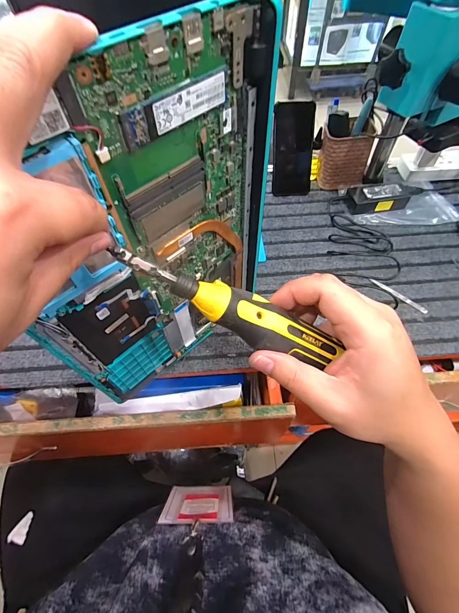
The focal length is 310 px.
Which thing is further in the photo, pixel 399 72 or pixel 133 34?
pixel 399 72

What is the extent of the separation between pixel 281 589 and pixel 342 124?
0.674 meters

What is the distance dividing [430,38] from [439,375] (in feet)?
1.340

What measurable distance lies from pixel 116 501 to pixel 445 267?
74.8 centimetres

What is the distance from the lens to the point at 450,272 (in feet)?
1.682

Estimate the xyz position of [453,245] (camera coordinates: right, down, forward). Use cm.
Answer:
(39.9, -10.8, 54.7)

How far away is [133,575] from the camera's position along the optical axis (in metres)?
0.282

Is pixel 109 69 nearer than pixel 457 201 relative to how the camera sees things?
Yes

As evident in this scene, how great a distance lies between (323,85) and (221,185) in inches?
106.63

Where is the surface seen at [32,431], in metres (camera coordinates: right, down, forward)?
(-0.258, 0.163, 0.401)

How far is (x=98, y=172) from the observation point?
0.182 meters

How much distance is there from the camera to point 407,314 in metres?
0.471

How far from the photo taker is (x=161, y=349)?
1.275ft

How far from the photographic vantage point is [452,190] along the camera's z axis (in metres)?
0.622

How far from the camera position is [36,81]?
115 mm

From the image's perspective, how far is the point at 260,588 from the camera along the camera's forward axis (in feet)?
0.947

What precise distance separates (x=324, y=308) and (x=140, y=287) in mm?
163

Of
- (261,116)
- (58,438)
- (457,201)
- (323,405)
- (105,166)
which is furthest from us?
(457,201)

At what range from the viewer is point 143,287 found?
0.925 ft

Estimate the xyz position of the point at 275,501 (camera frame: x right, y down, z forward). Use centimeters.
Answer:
(7.8, 32.6, 51.4)

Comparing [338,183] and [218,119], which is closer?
[218,119]

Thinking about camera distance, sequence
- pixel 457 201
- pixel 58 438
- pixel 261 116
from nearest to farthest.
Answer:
pixel 261 116 < pixel 58 438 < pixel 457 201

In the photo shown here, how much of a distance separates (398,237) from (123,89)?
53.5 cm
